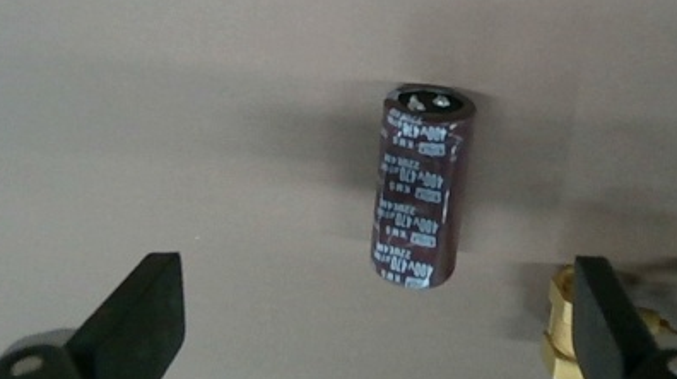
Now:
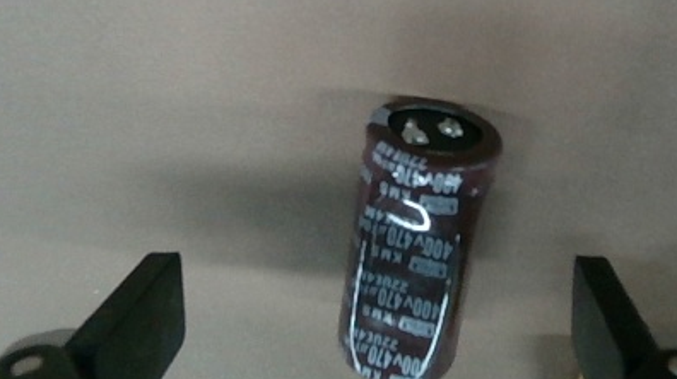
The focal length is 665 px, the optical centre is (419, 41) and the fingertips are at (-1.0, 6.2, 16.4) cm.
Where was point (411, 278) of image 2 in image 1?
[417, 204]
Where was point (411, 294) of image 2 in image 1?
[418, 216]
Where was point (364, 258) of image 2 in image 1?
[384, 191]
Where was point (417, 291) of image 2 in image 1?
[422, 213]
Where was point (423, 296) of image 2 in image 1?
[426, 216]
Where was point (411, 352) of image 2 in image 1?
[420, 259]
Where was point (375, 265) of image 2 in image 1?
[392, 196]
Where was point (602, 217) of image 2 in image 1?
[558, 168]
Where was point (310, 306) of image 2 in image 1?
[344, 224]
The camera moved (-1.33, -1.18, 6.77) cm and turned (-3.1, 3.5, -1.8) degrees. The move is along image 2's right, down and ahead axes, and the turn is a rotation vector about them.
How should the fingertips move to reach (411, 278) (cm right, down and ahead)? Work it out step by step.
Match in image 1: (417, 204)
Lens distortion: small
With the camera's turn undone = (417, 204) rotated by (3.1, -3.5, 1.8) degrees = (372, 166)
Parallax in y = 166 − 278 = -112 px
Pixels from centre = 166 − 41 = 125 px
Depth = (focal length × move down − pixels from centre × move ahead) / parallax = (665 × (-1.18) − 125 × 6.77) / (-112) = (-784.7 − 846.25) / (-112) = -1630.95 / (-112) = 14.6 cm
Right of the camera = (x − centre x) × depth / focal length = (411 − 419) × 14.6 / 665 = -0.2 cm
Down from the camera = (y − centre y) × depth / focal length = (278 − 41) × 14.6 / 665 = 5.2 cm
Offset = (right, down, depth) − fingertips = (-0.2, 5.2, 14.6) − (-1.0, 6.2, 16.4) = (0.8, -1.0, -1.8) cm
Would closing now pinch that exact spot? maybe
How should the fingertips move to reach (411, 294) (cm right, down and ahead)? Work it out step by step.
Match in image 1: (418, 216)
Lens distortion: small
With the camera's turn undone = (418, 216) rotated by (3.1, -3.5, 1.8) degrees = (373, 178)
Parallax in y = 178 − 294 = -116 px
Pixels from centre = 178 − 41 = 137 px
Depth = (focal length × move down − pixels from centre × move ahead) / parallax = (665 × (-1.18) − 137 × 6.77) / (-116) = (-784.7 − 927.49) / (-116) = -1712.19 / (-116) = 14.8 cm
Right of the camera = (x − centre x) × depth / focal length = (411 − 419) × 14.8 / 665 = -0.2 cm
Down from the camera = (y − centre y) × depth / focal length = (294 − 41) × 14.8 / 665 = 5.6 cm
Offset = (right, down, depth) − fingertips = (-0.2, 5.6, 14.8) − (-1.0, 6.2, 16.4) = (0.8, -0.6, -1.6) cm
Would closing now pinch that exact spot? yes
